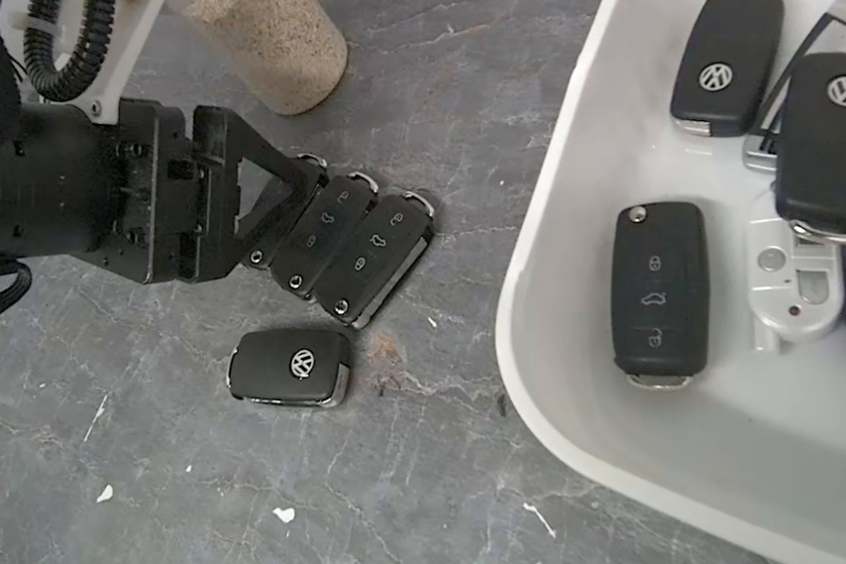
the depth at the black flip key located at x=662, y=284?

247 millimetres

